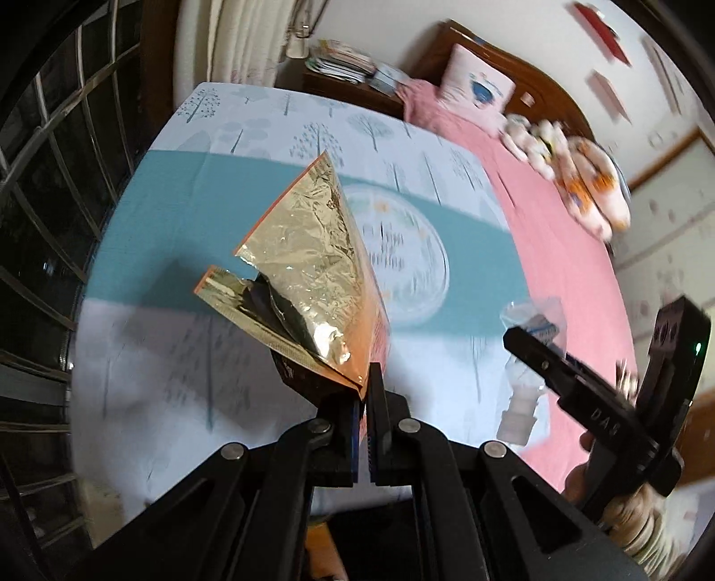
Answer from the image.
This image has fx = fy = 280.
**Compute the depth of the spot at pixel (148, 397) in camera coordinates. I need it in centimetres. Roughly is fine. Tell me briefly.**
The spot at pixel (148, 397) sits 18 centimetres from the camera.

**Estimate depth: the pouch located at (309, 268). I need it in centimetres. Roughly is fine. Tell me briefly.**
The pouch located at (309, 268) sits 9 centimetres from the camera.

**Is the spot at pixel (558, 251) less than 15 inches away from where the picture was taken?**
no

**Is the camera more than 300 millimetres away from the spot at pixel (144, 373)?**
no

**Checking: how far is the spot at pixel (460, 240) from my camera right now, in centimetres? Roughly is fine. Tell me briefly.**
The camera sees the spot at pixel (460, 240) at a depth of 39 centimetres.

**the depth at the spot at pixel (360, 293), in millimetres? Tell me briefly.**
From where the picture was taken, the spot at pixel (360, 293) is about 112 millimetres away.

